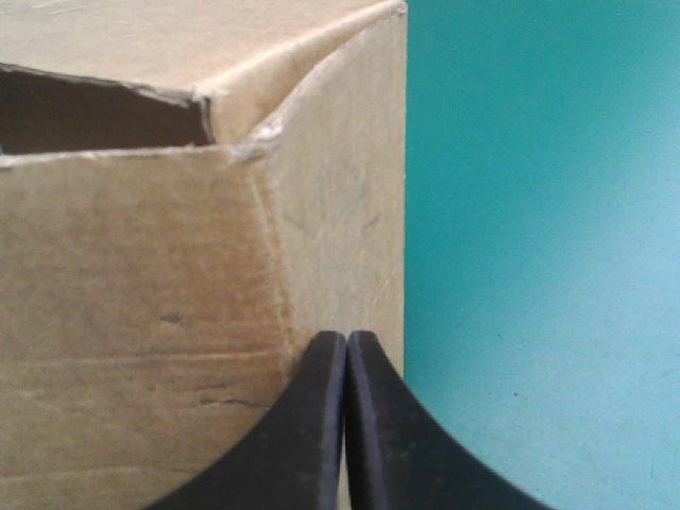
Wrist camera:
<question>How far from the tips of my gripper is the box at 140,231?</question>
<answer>0.058 meters.</answer>
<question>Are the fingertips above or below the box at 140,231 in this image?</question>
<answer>Below.</answer>
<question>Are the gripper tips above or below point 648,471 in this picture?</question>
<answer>Above.</answer>
